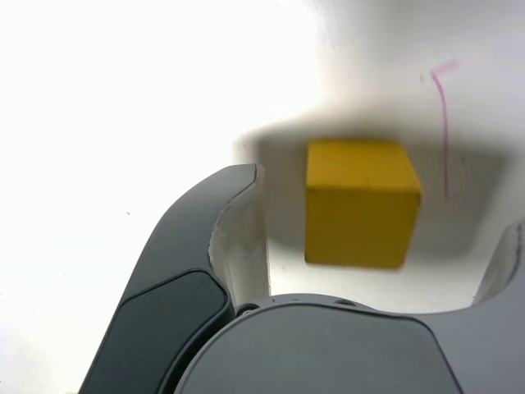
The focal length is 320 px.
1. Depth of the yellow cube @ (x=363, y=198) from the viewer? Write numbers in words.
Eleven centimetres.
